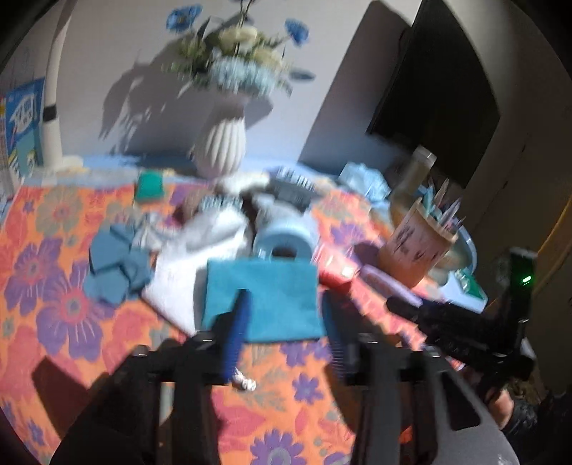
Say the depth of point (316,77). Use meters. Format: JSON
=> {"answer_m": 0.410}
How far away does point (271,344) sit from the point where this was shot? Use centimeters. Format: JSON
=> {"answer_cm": 19.4}
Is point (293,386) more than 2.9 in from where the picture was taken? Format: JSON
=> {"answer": true}
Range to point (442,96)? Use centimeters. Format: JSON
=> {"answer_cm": 43.2}
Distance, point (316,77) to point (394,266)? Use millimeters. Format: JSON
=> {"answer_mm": 443}
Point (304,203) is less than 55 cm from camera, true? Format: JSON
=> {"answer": true}
